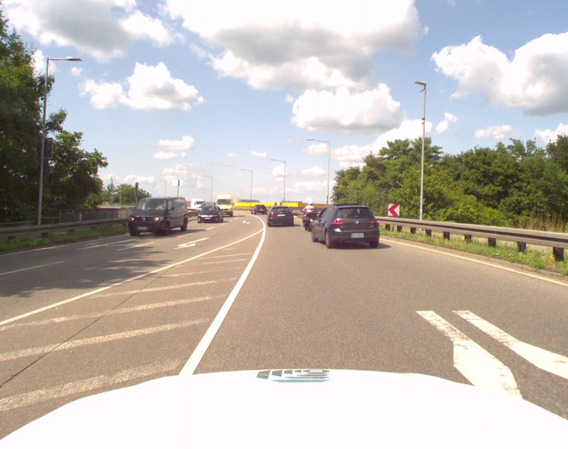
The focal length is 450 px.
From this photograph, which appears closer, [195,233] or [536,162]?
[195,233]

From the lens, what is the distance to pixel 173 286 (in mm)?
8427

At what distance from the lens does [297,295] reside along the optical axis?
24.2 feet

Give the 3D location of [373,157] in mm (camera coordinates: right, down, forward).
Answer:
(9596, -7113, 47378)

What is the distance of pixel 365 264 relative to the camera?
36.0 ft

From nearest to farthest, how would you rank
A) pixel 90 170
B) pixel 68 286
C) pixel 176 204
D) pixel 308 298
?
pixel 308 298 → pixel 68 286 → pixel 176 204 → pixel 90 170

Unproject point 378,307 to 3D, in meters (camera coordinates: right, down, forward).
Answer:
(1.35, 1.15, 6.42)

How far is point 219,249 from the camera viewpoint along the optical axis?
15165 millimetres

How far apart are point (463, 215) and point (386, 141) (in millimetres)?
18872

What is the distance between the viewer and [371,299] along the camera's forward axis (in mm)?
6968

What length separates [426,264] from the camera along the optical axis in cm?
1090

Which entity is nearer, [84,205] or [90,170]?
[90,170]

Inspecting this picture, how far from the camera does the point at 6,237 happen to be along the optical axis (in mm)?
15724

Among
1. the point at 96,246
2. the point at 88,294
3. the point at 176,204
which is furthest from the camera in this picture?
the point at 176,204

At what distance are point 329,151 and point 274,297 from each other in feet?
145

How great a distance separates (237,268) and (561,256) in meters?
7.28

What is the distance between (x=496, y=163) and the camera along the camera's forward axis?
139ft

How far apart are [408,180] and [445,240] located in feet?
74.0

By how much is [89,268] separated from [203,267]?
2.80 metres

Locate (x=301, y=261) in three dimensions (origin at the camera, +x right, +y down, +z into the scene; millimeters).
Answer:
(451, 924, 11716)

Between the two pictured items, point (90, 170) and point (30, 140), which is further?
point (90, 170)

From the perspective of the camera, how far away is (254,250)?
14.8 metres

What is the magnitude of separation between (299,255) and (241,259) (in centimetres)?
187
